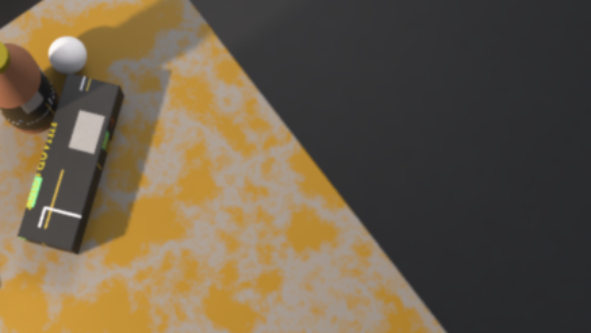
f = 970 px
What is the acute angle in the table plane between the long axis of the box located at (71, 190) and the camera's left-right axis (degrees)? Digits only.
76
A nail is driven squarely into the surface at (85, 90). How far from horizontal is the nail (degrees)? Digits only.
90
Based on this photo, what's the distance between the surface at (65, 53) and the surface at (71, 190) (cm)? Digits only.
15
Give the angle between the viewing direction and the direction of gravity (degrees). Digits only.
12
